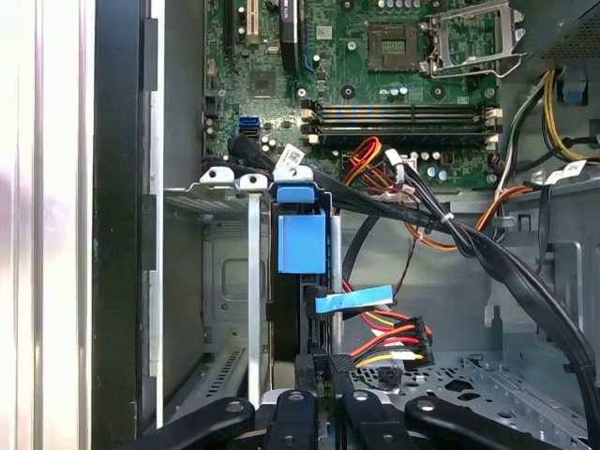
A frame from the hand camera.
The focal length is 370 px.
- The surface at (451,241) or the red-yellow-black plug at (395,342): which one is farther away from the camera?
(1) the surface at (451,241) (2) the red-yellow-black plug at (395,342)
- 1
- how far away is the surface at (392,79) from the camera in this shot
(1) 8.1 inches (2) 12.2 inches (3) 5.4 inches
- 2
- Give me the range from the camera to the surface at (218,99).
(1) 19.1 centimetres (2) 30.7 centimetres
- 2
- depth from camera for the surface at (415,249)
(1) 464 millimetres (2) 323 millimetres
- 2
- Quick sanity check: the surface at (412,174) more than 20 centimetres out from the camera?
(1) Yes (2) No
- 1
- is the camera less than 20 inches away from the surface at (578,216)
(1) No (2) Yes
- 2
